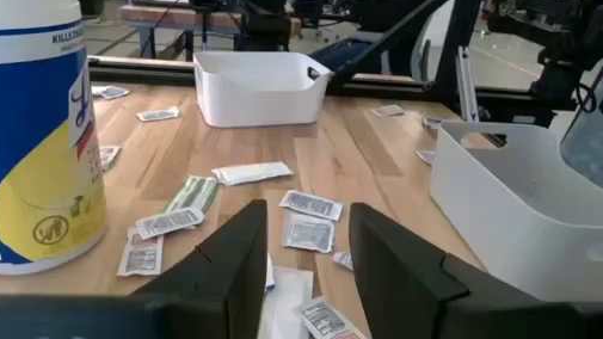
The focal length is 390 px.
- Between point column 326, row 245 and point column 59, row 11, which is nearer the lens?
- point column 59, row 11
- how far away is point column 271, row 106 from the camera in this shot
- 57.0 cm
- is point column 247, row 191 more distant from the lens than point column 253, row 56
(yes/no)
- no
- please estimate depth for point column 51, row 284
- 28.1 cm
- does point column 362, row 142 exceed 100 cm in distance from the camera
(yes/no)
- no
